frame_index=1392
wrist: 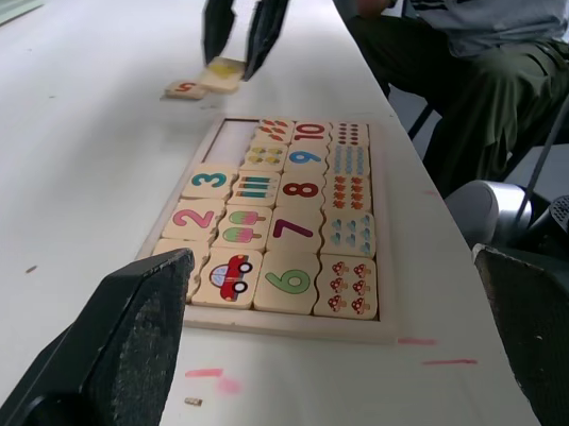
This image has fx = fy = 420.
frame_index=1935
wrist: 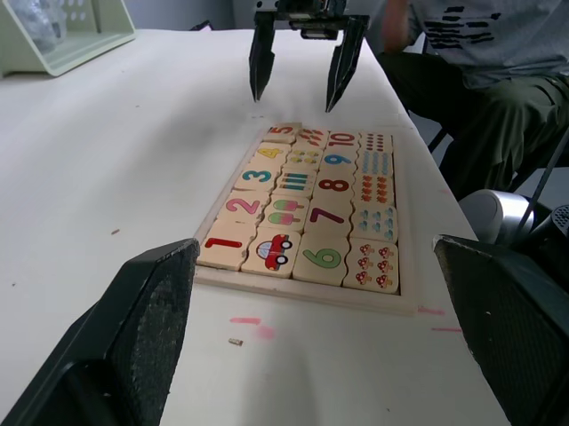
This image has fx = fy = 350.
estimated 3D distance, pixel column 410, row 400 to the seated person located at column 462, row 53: 42.5 inches
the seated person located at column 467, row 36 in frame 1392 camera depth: 38.1 inches
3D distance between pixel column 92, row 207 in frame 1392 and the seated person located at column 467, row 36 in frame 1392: 38.9 inches
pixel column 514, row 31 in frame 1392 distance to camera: 36.7 inches
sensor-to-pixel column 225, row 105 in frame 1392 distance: 14.2 inches
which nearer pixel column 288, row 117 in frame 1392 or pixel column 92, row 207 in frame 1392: pixel column 92, row 207 in frame 1392
